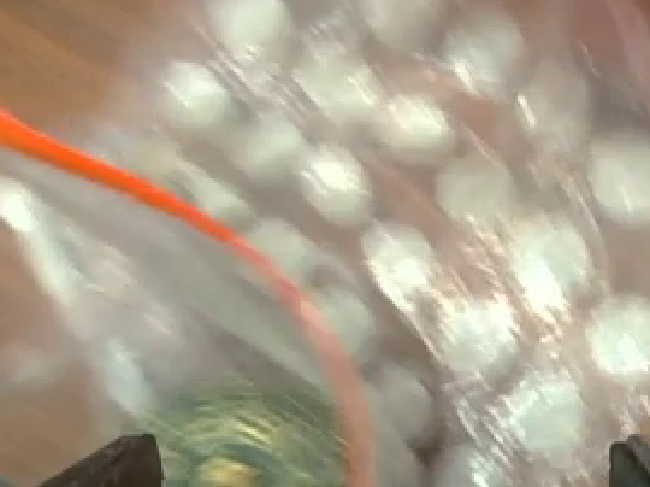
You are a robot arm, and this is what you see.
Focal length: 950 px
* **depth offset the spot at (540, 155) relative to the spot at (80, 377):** -69 mm
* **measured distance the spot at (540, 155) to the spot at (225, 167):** 129 mm
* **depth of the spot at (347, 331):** 378 mm
